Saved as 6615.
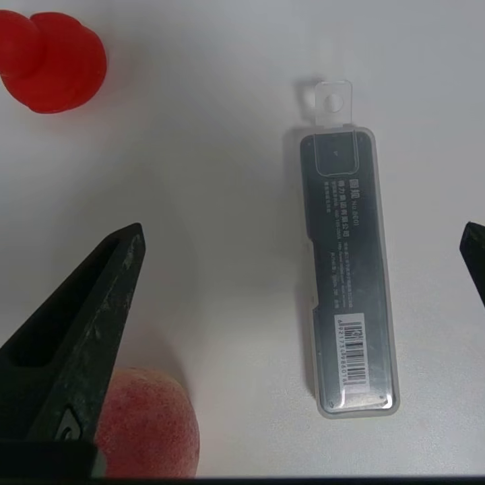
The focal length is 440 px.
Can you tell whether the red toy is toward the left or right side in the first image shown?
Left.

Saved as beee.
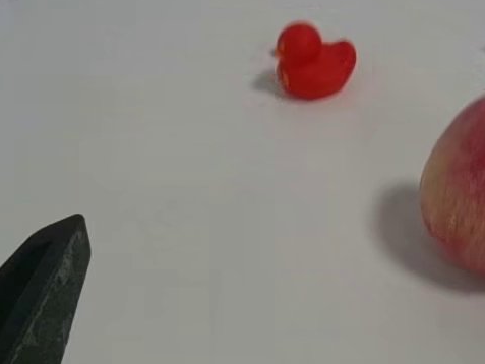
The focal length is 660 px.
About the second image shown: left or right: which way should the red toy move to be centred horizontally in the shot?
Left.

